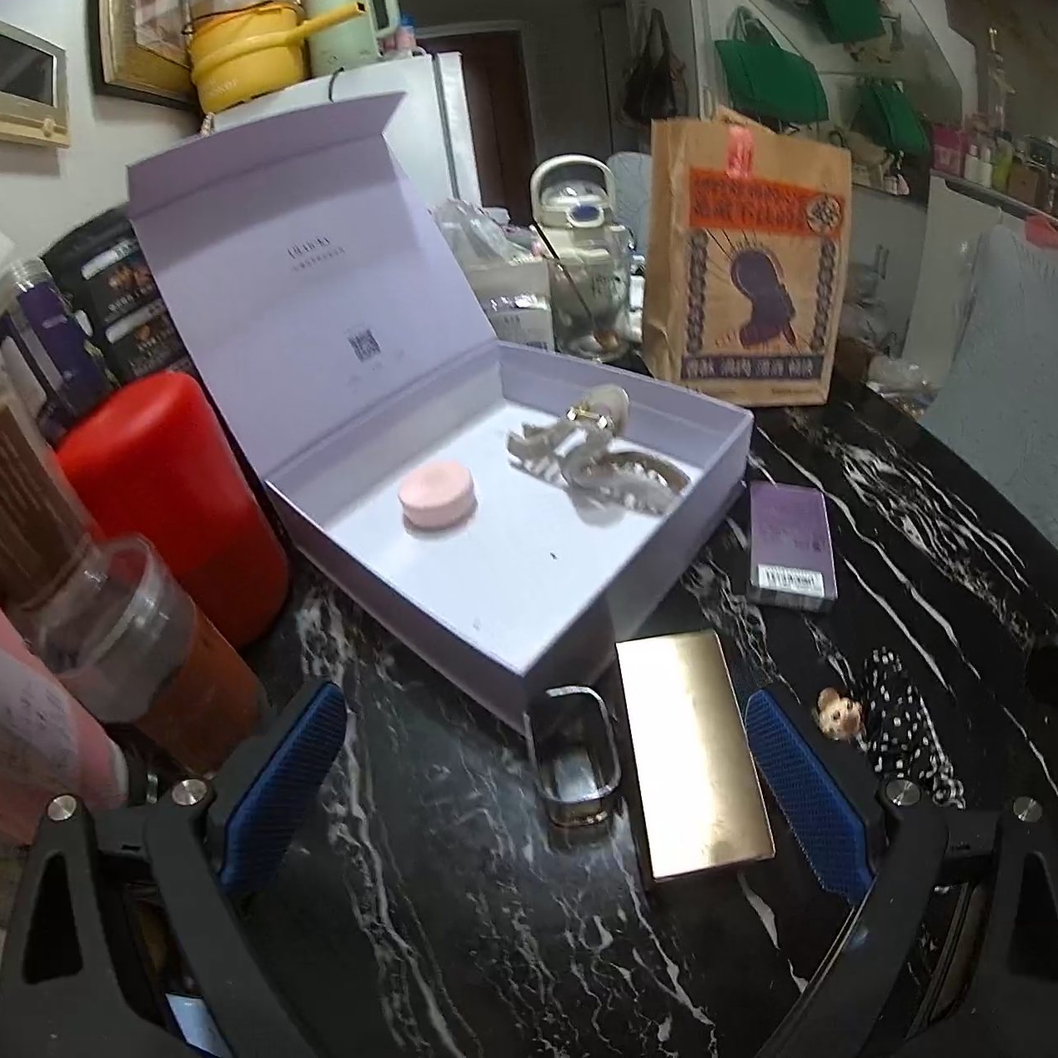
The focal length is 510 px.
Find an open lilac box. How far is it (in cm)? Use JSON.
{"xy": [632, 596], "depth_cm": 23.7}
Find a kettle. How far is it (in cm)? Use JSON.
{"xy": [586, 225], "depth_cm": 46.9}
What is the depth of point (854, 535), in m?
0.29
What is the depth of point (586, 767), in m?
0.21
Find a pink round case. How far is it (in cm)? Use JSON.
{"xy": [438, 496], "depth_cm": 31.6}
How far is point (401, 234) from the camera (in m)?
0.34
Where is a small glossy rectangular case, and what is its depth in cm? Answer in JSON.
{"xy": [578, 754], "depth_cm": 21.4}
